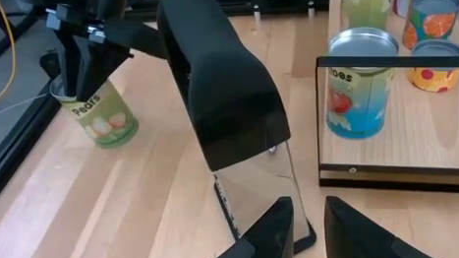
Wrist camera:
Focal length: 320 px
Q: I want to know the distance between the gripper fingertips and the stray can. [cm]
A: 39.0 centimeters
